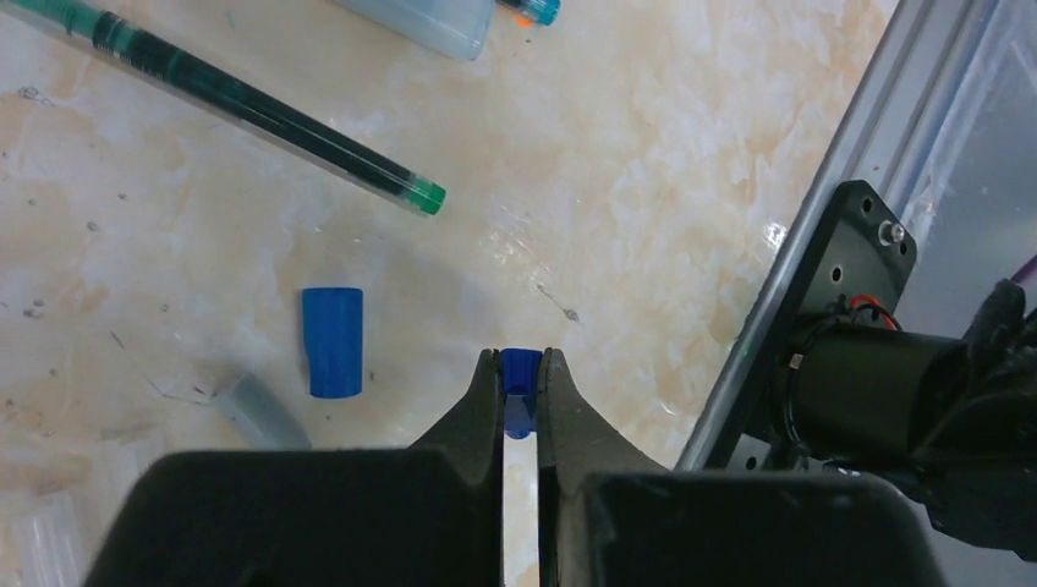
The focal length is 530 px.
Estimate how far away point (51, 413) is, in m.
0.132
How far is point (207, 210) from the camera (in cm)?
14.3
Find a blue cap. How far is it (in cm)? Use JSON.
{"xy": [333, 305], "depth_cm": 15.0}
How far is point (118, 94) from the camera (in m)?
0.132
